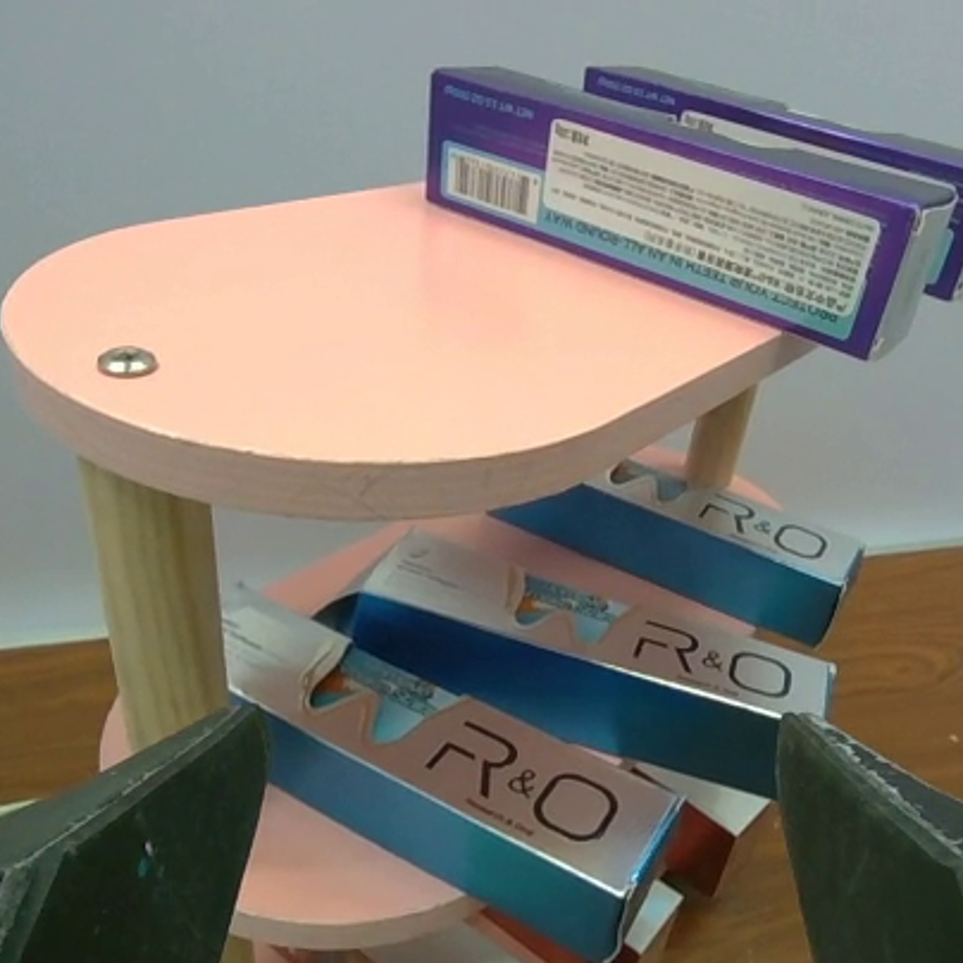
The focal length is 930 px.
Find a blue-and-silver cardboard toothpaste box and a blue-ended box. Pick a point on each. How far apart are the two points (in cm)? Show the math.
Blue-and-silver cardboard toothpaste box: at (811, 244), depth ≈ 28.3 cm
Blue-ended box: at (547, 833), depth ≈ 28.3 cm
Offset in the image plane ≈ 19.7 cm
Depth offset = 28.3 - 28.3 = 0.0 cm
Distance = sqrt(offset in the image plane^2 + depth offset^2) = sqrt(19.7^2 + 0.0^2) = 19.7 cm
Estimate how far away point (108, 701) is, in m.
0.610
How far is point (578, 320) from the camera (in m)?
0.282
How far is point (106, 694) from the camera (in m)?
0.614
